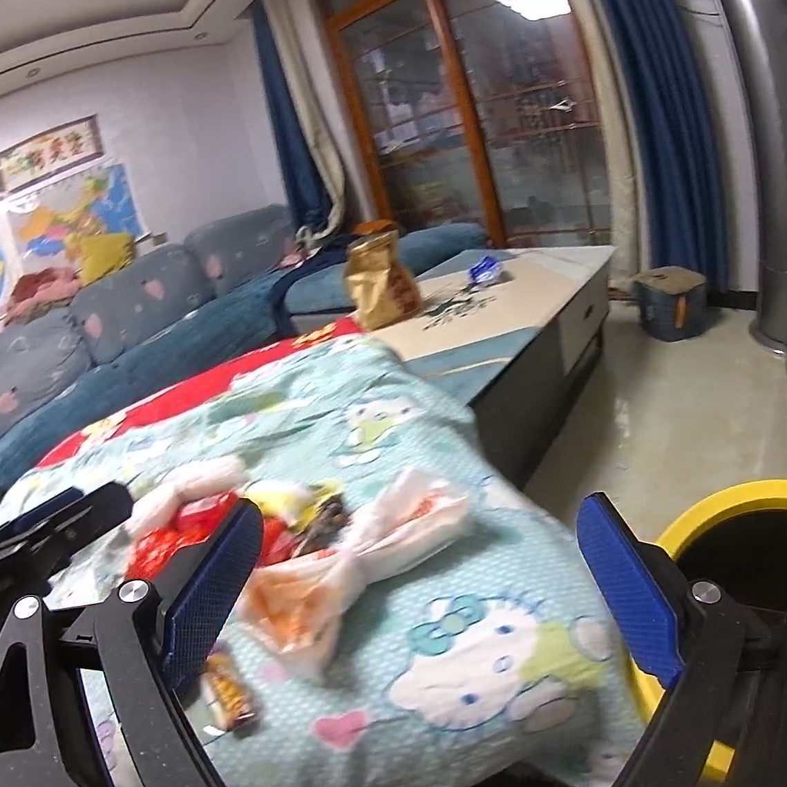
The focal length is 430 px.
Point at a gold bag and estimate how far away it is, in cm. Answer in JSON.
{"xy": [381, 286], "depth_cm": 113.6}
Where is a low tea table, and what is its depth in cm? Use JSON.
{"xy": [519, 300], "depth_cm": 113.2}
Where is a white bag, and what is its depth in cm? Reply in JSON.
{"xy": [360, 555], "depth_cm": 24.9}
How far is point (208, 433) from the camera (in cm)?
51.7
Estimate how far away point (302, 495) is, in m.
0.33
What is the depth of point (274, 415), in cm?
46.3
